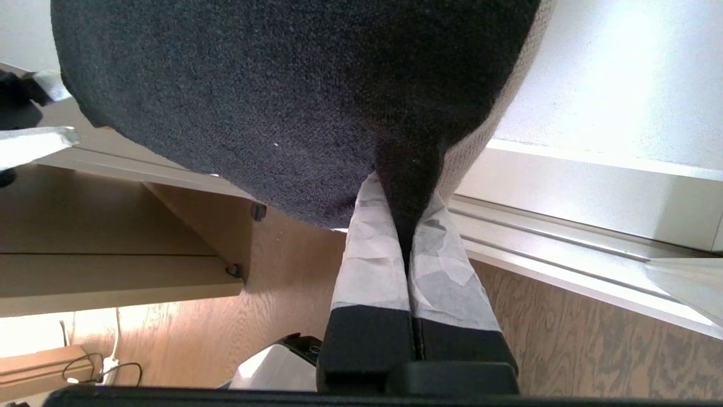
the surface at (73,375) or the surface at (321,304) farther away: the surface at (73,375)
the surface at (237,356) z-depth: 1.17 meters
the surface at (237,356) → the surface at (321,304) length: 0.48 meters
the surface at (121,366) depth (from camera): 1.67 meters
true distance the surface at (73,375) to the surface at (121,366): 0.17 meters
